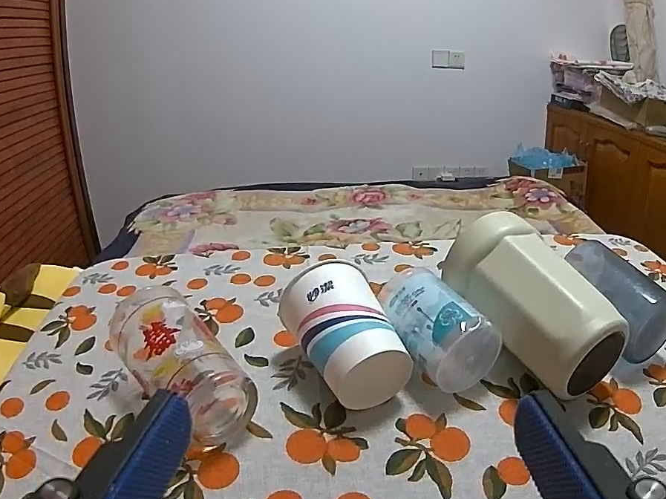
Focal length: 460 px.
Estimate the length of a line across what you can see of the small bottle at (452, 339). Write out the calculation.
True span ≈ 9.3 cm
Endpoints: (398, 274), (483, 377)
Span in pixels = √((483 - 398)² + (377 - 274)²) = 134 px
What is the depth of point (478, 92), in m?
2.155
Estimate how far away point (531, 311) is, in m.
0.278
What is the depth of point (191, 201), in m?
1.363
